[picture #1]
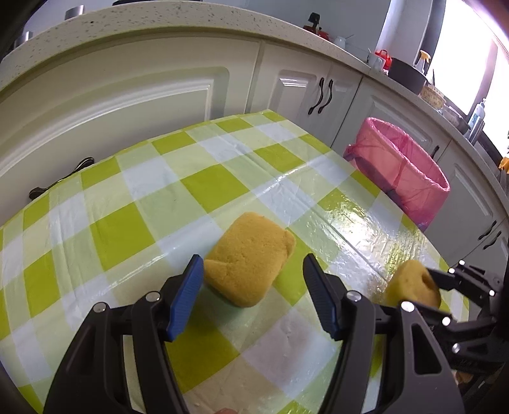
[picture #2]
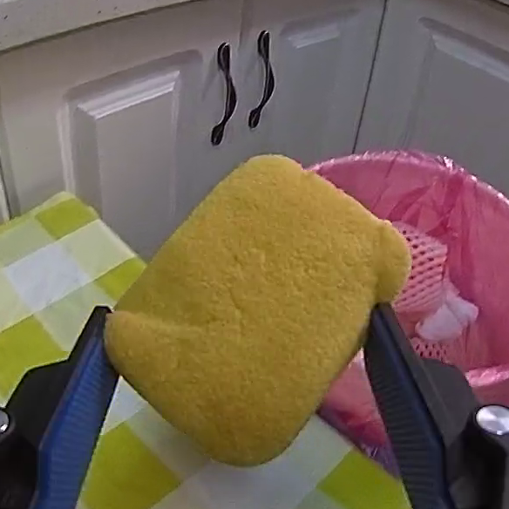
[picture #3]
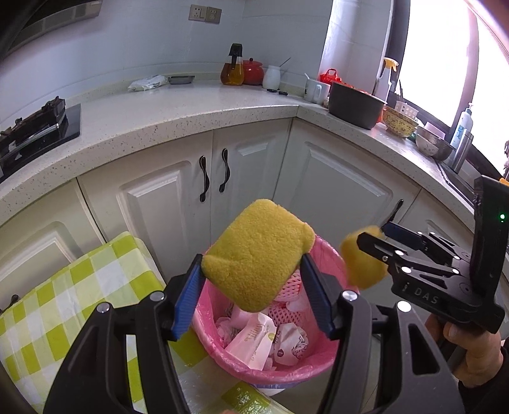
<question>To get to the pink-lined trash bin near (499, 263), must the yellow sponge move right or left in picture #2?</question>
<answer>right</answer>
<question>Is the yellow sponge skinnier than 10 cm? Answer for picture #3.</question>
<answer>yep</answer>
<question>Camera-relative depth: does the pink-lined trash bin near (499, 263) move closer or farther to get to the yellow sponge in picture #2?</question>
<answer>closer</answer>
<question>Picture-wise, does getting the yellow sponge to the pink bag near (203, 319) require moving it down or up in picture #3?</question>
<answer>down</answer>
